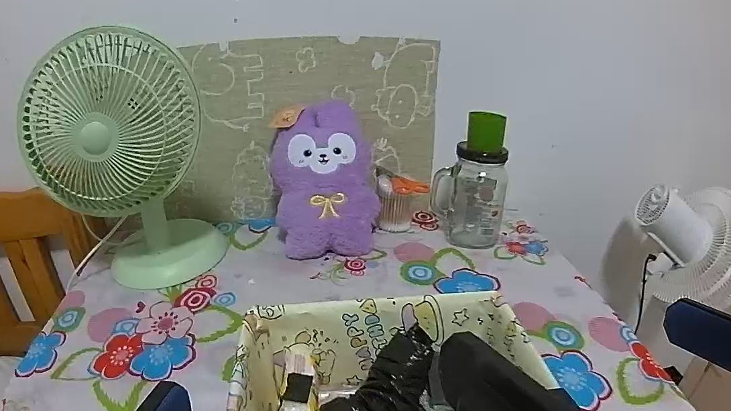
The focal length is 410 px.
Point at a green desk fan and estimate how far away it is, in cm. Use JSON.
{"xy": [110, 114], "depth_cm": 32.9}
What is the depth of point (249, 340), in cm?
26.6
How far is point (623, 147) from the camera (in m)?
0.68
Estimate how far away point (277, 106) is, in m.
0.57
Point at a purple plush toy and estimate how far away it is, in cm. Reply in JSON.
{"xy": [319, 166], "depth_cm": 52.2}
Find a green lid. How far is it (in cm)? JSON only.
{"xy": [483, 127], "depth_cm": 49.6}
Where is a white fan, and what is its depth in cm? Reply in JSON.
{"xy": [707, 232], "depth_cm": 57.3}
